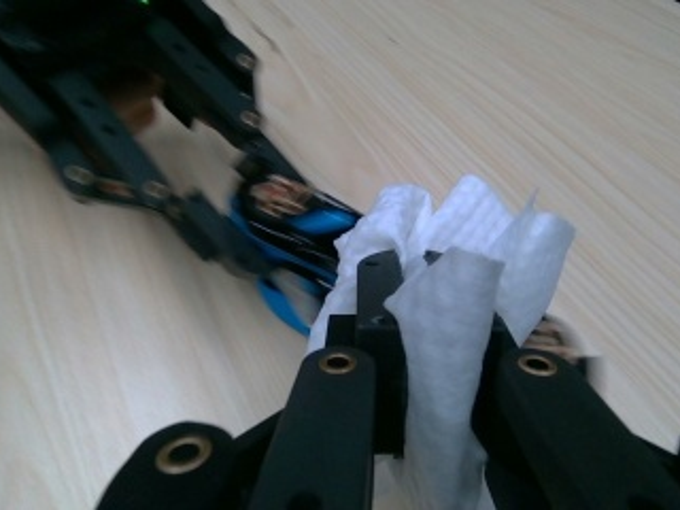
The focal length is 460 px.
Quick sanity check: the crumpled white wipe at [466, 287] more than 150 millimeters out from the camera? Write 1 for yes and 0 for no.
0
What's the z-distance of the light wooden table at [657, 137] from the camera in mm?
273 millimeters
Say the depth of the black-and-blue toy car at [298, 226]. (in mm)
157 millimeters
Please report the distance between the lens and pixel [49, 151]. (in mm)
151 millimeters
